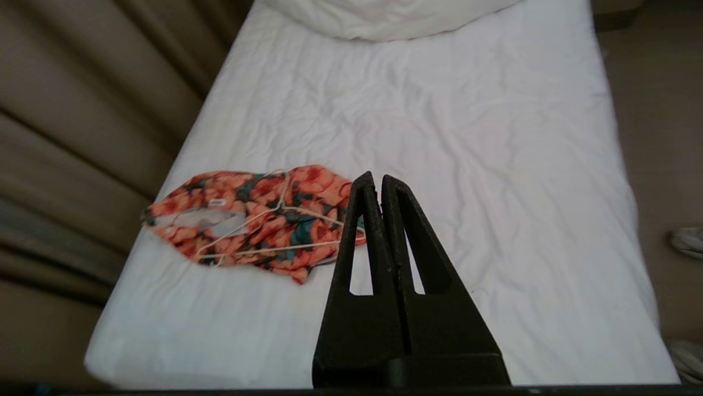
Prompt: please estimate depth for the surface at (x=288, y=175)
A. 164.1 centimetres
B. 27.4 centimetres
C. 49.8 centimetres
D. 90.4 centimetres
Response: D.

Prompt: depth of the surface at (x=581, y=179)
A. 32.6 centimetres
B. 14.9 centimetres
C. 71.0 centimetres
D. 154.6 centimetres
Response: C.

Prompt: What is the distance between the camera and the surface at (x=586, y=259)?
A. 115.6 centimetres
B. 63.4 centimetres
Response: B.

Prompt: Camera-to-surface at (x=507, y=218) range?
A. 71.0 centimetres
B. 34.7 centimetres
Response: A.

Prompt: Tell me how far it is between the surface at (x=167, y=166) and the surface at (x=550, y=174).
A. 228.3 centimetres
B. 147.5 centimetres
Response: B.

